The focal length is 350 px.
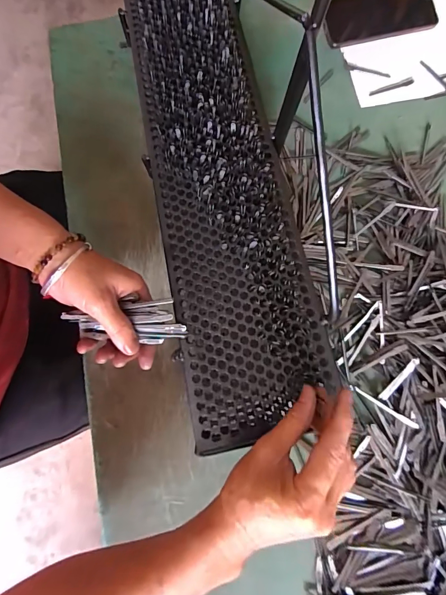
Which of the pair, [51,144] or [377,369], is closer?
[377,369]

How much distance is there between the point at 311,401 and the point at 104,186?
13.71 inches

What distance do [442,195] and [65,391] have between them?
53.1 cm

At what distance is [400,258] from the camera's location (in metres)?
0.426

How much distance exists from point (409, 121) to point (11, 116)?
4.179ft

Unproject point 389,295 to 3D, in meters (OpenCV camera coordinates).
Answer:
(0.196, -0.012, 0.423)

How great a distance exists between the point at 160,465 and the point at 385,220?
380 millimetres

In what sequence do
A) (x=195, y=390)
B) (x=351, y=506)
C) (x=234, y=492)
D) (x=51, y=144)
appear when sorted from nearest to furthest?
(x=234, y=492) < (x=195, y=390) < (x=351, y=506) < (x=51, y=144)

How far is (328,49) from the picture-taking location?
1.446 ft

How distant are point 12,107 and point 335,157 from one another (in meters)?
1.210

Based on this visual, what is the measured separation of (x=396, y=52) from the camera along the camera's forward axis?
17.25 inches

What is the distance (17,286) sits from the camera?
0.449m

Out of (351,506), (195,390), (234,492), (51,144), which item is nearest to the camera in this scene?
(234,492)

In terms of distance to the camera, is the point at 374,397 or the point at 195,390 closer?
the point at 195,390

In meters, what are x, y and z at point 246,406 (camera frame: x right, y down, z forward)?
(0.023, 0.091, 0.363)

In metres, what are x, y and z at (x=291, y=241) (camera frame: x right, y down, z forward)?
(0.073, -0.066, 0.367)

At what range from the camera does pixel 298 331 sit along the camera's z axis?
36.2 centimetres

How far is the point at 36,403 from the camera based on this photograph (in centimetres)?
45.2

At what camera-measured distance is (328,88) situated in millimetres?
448

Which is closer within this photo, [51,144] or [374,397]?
[374,397]

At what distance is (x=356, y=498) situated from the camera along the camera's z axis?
1.379 feet

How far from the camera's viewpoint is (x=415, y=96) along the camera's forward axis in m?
0.444

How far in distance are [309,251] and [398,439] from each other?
0.708 feet
